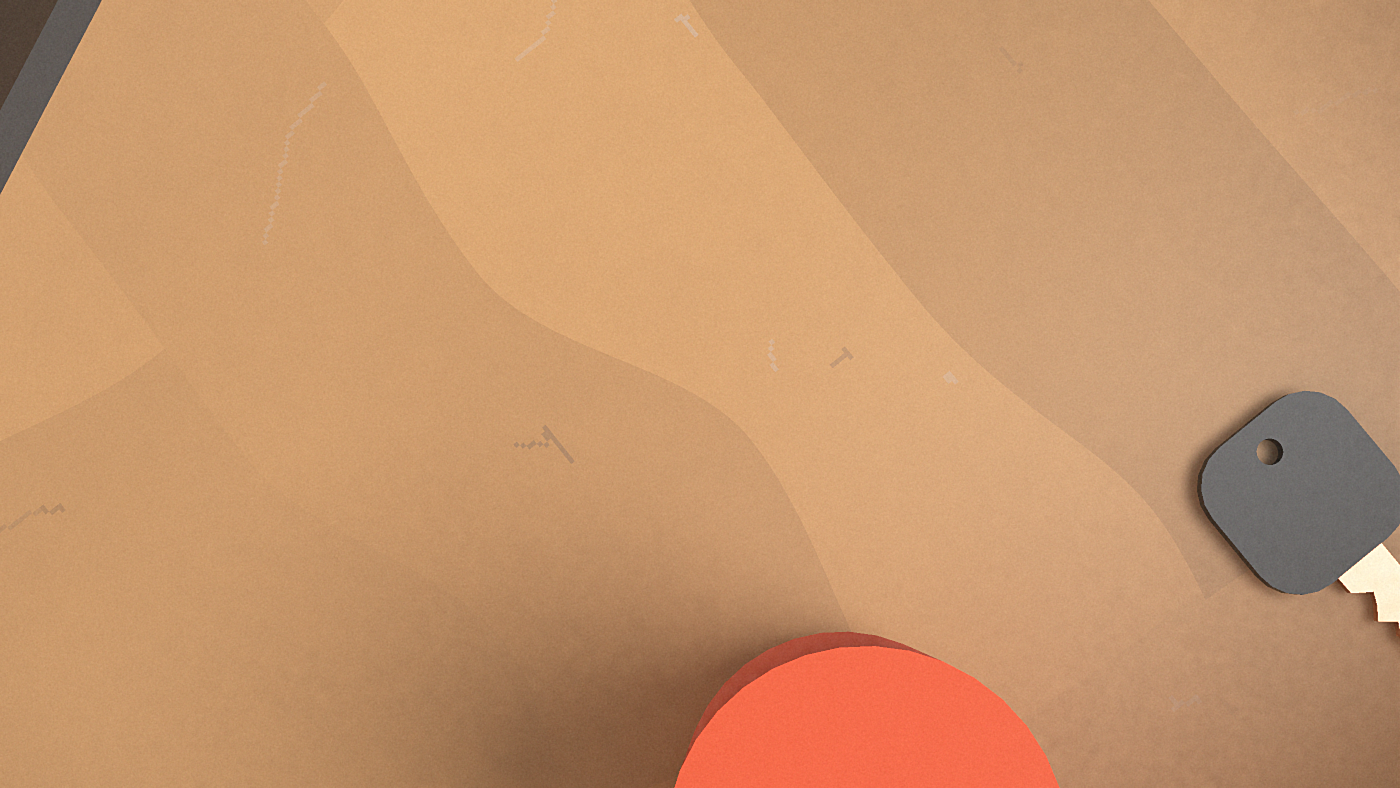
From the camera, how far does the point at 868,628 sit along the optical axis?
1.178 ft

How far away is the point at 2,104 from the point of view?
206 millimetres

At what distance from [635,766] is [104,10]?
5.65 inches

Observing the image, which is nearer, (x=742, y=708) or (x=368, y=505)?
(x=742, y=708)

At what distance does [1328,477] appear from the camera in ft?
1.17

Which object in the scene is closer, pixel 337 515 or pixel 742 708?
pixel 742 708

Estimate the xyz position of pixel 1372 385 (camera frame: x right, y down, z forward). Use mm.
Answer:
(102, -1, 360)

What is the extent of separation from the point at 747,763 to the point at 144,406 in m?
0.13

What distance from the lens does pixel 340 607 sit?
361mm

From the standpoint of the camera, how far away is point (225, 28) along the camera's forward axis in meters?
0.37

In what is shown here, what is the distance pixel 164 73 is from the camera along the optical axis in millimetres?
368

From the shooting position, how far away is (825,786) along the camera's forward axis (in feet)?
0.93

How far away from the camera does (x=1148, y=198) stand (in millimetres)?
363

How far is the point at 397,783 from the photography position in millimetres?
359

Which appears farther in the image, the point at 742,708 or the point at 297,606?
the point at 297,606

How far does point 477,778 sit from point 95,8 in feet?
0.56

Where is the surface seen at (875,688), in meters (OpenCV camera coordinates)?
(0.021, 0.035, 0.283)

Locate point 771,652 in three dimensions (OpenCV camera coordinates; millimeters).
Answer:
(10, 37, 340)

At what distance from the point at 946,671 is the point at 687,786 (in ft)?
0.11

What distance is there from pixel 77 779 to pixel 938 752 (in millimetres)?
146

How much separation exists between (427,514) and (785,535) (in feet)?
0.18
